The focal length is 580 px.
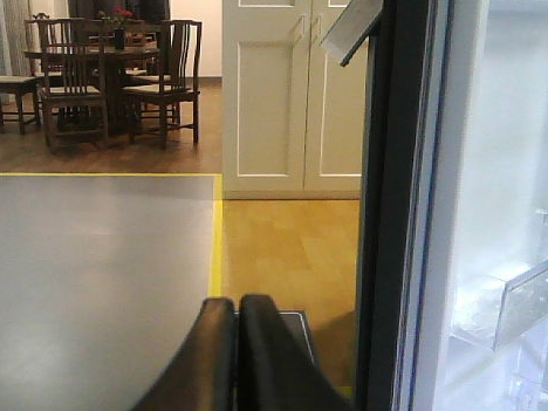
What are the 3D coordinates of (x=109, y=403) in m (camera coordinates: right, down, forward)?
(-0.463, 0.557, 1.619)

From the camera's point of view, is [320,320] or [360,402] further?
[320,320]

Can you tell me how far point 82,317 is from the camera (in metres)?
2.065

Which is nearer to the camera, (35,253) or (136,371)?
(136,371)

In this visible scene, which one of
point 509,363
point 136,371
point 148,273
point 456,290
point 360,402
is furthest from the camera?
point 148,273

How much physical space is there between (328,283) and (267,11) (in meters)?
1.677

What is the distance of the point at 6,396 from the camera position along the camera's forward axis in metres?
1.633

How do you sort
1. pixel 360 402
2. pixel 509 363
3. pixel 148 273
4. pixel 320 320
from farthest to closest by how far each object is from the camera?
pixel 148 273, pixel 320 320, pixel 509 363, pixel 360 402

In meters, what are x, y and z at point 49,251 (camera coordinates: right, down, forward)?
(-1.048, 0.214, 2.654)

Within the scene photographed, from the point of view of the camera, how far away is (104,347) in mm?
1888

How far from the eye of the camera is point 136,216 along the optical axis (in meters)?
3.137

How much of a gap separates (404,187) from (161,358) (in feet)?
4.581

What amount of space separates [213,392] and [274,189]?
139.48 inches

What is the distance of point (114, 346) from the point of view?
6.227 ft

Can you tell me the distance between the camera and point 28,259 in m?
2.559

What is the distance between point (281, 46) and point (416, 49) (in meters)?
2.843

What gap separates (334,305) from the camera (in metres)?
2.277

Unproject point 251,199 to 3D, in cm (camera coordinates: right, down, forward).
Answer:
(-14.2, -3.6, 356.1)

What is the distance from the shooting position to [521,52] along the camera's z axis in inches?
27.45

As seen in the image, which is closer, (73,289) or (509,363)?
(509,363)

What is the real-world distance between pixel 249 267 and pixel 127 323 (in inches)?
27.38

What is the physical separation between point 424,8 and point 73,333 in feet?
5.695

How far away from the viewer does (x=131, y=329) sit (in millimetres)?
2002
